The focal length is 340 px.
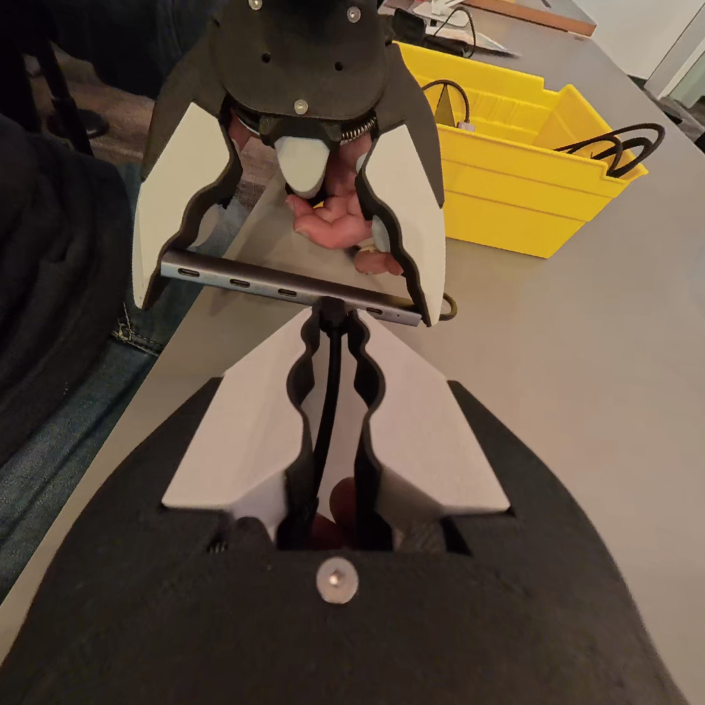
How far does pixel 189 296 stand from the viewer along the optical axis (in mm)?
304

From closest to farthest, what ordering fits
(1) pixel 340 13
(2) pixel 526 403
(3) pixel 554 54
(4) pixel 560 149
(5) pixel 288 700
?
1. (5) pixel 288 700
2. (1) pixel 340 13
3. (2) pixel 526 403
4. (4) pixel 560 149
5. (3) pixel 554 54

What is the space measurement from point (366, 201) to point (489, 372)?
6.69 inches

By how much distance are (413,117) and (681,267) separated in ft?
1.455

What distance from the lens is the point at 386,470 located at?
0.071 meters

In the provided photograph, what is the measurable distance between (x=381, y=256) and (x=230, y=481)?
0.168 meters

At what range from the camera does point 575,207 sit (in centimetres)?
31.6

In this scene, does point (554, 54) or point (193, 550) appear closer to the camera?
point (193, 550)

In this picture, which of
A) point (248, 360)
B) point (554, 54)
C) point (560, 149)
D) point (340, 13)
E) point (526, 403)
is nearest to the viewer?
point (248, 360)

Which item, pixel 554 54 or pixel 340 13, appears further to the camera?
pixel 554 54

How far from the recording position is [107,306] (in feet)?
0.804

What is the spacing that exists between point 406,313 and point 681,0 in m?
5.706

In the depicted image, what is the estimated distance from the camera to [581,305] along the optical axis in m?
0.340

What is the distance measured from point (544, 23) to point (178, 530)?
6.278 feet

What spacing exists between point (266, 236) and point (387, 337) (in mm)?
239

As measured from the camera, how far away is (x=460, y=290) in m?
0.318

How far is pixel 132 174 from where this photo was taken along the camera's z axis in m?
0.318

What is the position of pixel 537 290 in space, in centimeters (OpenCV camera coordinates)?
(17.8, -6.1, 34.0)

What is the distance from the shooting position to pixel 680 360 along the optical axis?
321 millimetres

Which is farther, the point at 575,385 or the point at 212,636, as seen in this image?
the point at 575,385

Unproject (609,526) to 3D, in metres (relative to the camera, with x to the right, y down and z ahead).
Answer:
(0.155, 0.105, 0.218)

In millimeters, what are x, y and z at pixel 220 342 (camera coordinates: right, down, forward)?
(-94, -8, 236)

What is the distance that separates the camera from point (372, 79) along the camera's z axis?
0.145 meters
